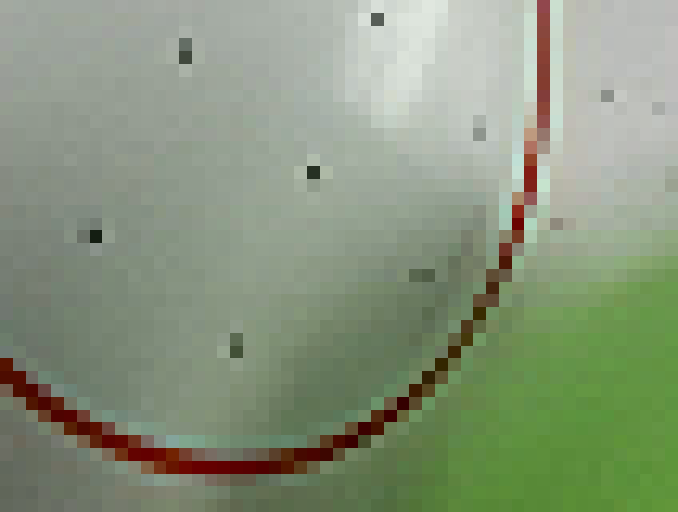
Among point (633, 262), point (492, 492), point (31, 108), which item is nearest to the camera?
point (31, 108)

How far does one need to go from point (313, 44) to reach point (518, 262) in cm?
5.4

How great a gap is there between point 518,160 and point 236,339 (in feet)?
0.21

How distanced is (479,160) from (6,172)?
83 millimetres

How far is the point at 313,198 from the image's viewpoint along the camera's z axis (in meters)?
0.15

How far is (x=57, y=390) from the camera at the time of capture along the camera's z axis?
12.4 centimetres

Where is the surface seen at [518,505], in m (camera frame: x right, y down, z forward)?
(0.020, 0.028, 0.137)

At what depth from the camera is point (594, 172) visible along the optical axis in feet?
0.67

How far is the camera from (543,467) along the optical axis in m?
0.14

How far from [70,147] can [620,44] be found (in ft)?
0.39

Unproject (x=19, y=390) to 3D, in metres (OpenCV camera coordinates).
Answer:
(-0.034, 0.014, 0.121)

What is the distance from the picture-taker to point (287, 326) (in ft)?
0.49

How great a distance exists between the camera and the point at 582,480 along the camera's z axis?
0.422 ft

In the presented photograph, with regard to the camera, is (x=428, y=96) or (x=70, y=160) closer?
(x=70, y=160)

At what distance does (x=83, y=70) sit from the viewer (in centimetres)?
12.7

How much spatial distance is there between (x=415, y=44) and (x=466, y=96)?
0.044ft

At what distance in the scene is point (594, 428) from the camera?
132 millimetres

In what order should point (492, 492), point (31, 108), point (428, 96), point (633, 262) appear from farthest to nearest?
1. point (633, 262)
2. point (428, 96)
3. point (492, 492)
4. point (31, 108)

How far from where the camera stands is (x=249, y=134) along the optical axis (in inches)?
5.74

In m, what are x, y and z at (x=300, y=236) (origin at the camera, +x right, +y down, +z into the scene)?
(-0.005, -0.003, 0.152)

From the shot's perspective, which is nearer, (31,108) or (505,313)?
(31,108)

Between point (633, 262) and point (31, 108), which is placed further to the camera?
point (633, 262)
